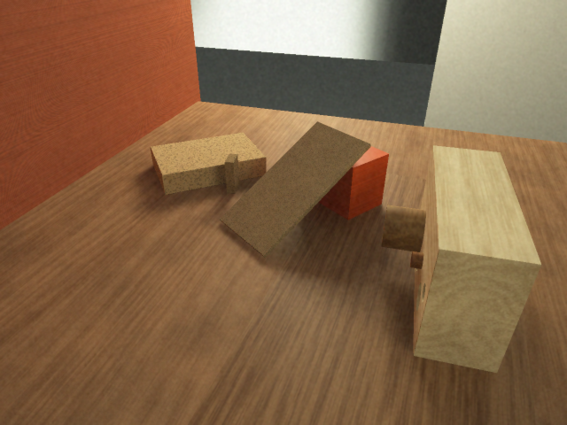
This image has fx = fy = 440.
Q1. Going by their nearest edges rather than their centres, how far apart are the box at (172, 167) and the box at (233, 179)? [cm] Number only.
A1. 0.5

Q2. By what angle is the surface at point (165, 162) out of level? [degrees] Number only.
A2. 0

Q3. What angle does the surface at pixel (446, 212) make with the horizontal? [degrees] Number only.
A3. 0

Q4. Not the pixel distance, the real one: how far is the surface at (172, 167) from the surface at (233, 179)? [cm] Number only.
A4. 9.5

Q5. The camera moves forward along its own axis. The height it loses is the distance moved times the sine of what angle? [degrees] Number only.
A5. 32

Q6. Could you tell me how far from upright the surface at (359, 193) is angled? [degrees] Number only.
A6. 0

